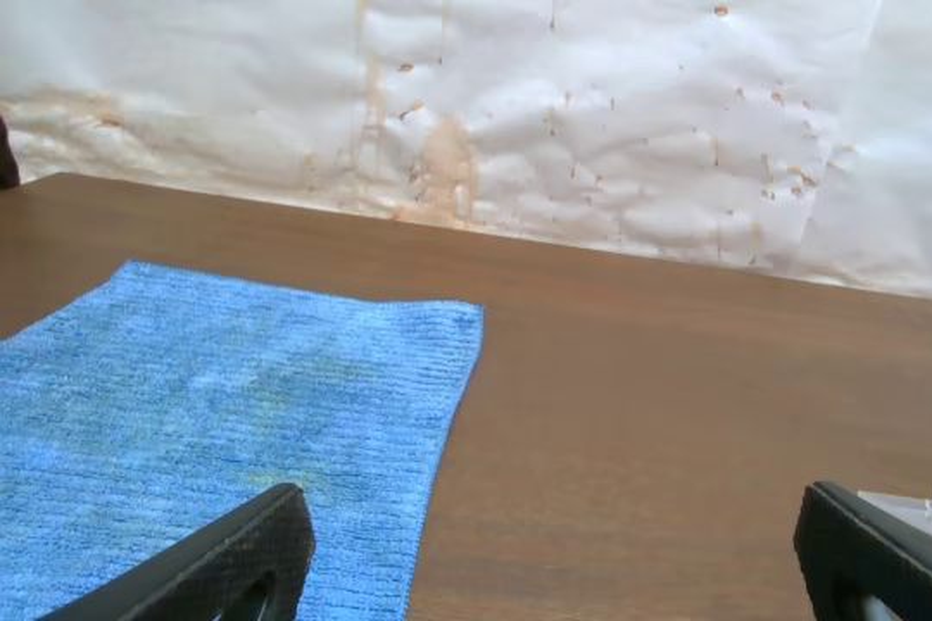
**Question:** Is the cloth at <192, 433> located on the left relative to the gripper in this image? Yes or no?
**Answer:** Yes.

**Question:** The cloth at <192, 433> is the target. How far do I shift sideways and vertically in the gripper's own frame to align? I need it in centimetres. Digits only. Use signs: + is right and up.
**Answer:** -20.3, -12.3

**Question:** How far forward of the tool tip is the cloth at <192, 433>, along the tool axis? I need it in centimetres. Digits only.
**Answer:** 16.1

